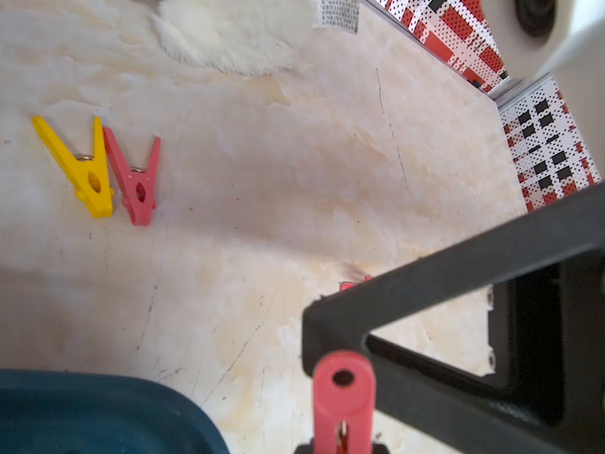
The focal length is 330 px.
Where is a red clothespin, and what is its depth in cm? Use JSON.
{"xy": [342, 378], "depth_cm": 7.0}
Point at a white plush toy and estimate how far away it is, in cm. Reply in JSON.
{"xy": [242, 30], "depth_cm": 22.9}
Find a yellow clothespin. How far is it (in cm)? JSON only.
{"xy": [86, 170], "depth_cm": 17.3}
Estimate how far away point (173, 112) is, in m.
0.226
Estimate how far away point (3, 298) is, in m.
0.150
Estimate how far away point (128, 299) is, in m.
0.180
